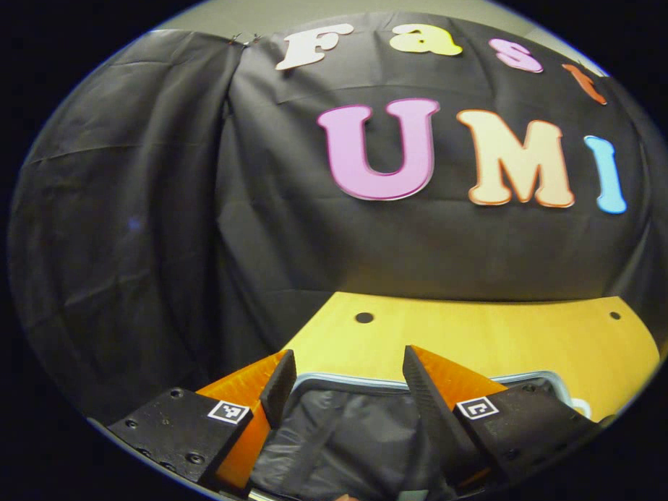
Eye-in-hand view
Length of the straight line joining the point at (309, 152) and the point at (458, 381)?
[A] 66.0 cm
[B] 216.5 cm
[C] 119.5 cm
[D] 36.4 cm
[A]
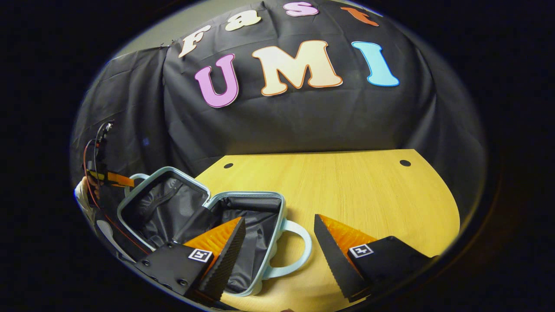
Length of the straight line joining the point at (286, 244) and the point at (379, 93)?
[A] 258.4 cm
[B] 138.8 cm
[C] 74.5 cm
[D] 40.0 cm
[C]
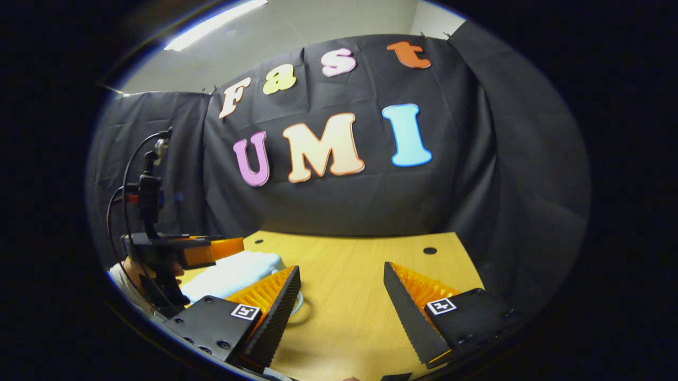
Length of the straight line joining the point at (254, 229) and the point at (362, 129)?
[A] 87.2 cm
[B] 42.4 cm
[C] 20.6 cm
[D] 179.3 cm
[A]
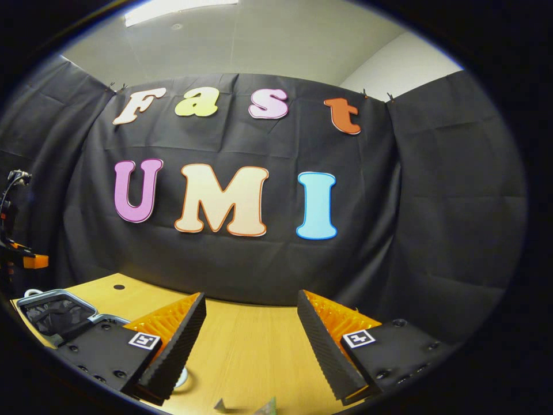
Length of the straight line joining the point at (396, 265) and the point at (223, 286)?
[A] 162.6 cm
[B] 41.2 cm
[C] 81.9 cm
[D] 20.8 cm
[C]
